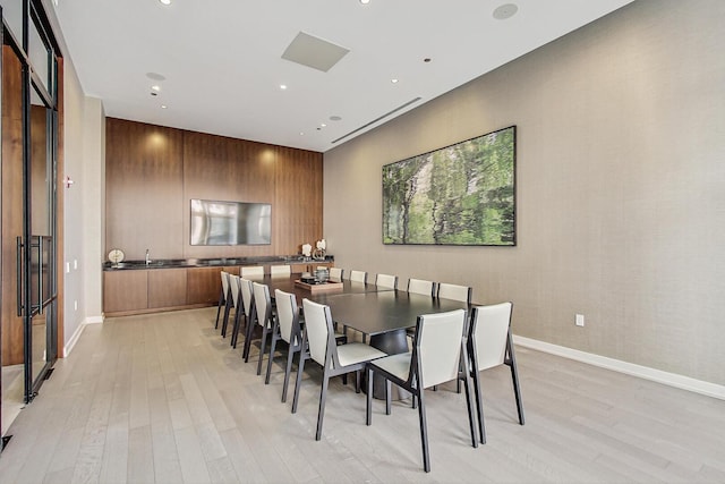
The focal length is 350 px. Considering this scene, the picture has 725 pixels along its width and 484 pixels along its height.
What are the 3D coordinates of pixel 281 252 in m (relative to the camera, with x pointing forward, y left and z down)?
(7.77, 1.82, 0.23)

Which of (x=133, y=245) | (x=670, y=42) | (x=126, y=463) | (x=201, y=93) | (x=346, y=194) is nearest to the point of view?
(x=126, y=463)

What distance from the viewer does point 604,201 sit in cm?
348

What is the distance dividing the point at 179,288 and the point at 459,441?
18.2ft

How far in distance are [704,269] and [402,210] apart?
12.6 feet

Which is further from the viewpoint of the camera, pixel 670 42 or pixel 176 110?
pixel 176 110

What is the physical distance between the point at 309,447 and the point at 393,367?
0.70 m

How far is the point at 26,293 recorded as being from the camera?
8.87 feet

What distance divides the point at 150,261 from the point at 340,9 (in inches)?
211

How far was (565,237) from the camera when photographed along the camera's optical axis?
3785 millimetres

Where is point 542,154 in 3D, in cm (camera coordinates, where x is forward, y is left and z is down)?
(401, -208, -101)

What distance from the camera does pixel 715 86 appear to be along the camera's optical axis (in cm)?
285

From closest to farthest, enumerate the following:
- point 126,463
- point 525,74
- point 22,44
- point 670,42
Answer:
point 126,463
point 22,44
point 670,42
point 525,74

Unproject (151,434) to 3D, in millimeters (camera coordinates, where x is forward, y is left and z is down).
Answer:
(2281, 1392, 1269)

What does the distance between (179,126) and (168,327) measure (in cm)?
368

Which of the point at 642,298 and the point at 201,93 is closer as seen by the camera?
the point at 642,298

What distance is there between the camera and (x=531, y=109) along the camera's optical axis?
162 inches

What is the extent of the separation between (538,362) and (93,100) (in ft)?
22.3

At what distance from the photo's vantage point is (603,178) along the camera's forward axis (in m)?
3.49

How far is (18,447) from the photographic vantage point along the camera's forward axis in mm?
2133

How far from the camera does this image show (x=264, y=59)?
402 cm

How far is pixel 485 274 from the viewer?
4.59 meters

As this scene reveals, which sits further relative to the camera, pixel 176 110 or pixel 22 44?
pixel 176 110
